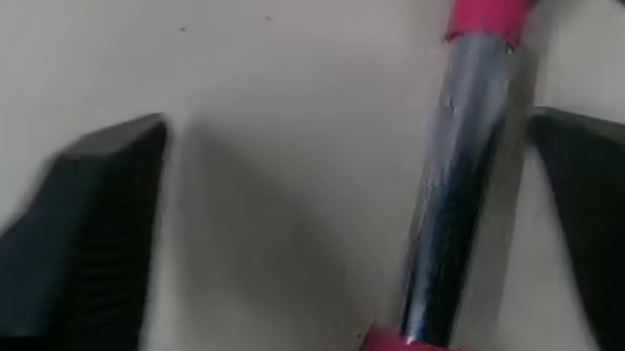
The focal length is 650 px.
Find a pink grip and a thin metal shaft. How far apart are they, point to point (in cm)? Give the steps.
Pink grip: pixel (486, 5), depth ≈ 9.1 cm
Thin metal shaft: pixel (471, 112), depth ≈ 9.2 cm
Difference across the image ≈ 1.5 cm
Depth difference = 9.2 - 9.1 = 0.1 cm
Straight-line distance = sqrt(difference across the image^2 + depth difference^2) = sqrt(1.5^2 + 0.1^2) = 1.5 cm
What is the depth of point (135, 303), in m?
0.08
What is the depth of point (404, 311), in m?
0.09
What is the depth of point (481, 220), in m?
0.09
